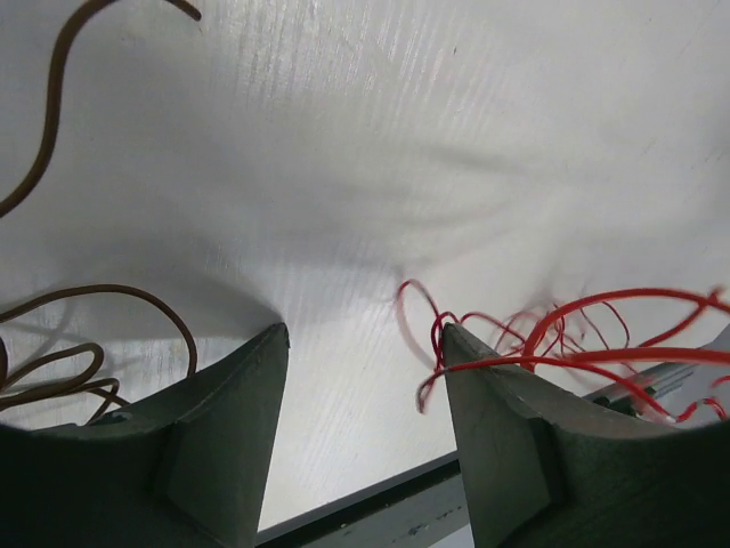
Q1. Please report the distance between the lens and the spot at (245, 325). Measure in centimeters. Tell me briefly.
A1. The spot at (245, 325) sits about 13.8 centimeters away.

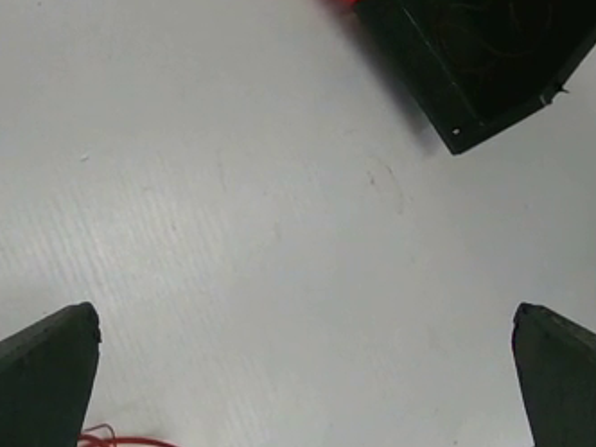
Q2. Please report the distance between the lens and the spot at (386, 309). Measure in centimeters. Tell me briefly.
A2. The spot at (386, 309) sits about 46.2 centimeters away.

